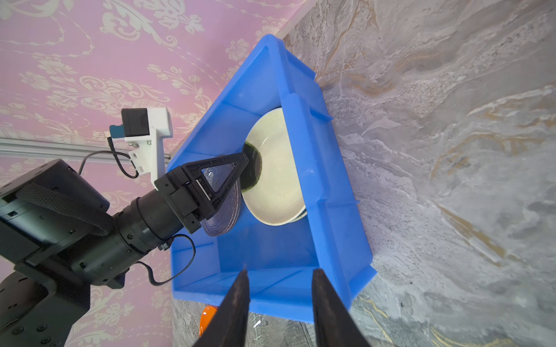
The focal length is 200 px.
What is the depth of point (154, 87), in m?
0.437
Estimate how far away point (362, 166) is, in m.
0.220
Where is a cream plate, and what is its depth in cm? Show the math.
Pixel: (275, 203)
Edges: (255, 123), (279, 225)
Apparent size = sqrt((279 - 255)**2 + (225 - 123)**2) = 105 px
True size ~ 14.7 cm
Depth = focal length * true size / apparent size = 200 * 14.7 / 105 = 28.0 cm
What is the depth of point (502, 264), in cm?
14.2
